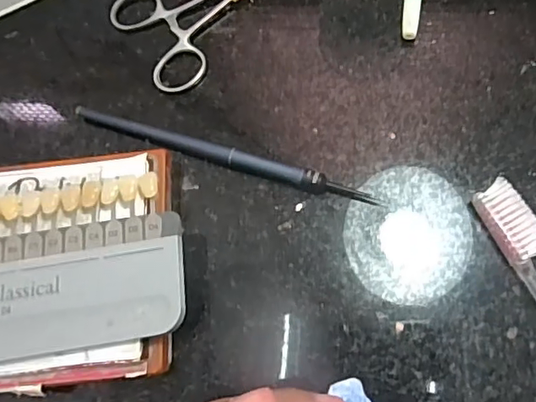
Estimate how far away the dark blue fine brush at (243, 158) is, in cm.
25.6
